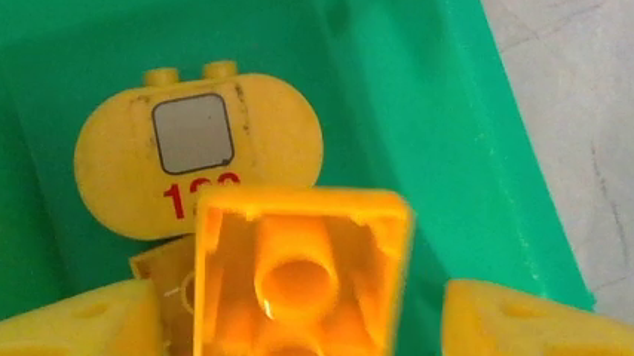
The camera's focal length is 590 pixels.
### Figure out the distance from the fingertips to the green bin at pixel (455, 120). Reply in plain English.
From the fingertips, the distance to the green bin comes to 5.6 cm.

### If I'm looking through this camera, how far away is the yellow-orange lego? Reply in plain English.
The distance from the camera to the yellow-orange lego is 9.3 cm.

